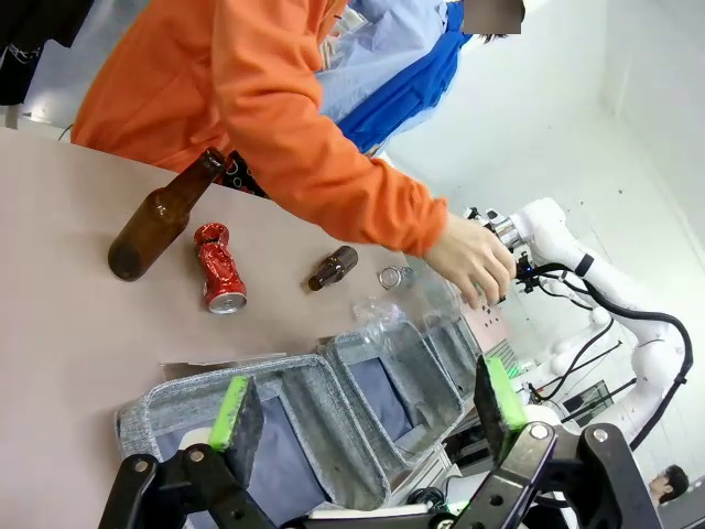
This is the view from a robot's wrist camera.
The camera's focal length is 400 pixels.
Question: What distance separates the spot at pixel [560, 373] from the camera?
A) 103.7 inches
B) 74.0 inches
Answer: B

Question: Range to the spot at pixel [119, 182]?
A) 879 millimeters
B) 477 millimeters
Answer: B

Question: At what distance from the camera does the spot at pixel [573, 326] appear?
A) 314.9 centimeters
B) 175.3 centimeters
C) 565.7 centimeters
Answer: A

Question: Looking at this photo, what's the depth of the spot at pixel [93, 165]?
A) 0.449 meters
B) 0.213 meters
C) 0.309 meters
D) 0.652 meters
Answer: A

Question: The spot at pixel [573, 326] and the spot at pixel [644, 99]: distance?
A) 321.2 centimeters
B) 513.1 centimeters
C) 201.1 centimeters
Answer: C

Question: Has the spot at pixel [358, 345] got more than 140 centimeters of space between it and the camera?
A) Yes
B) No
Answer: B

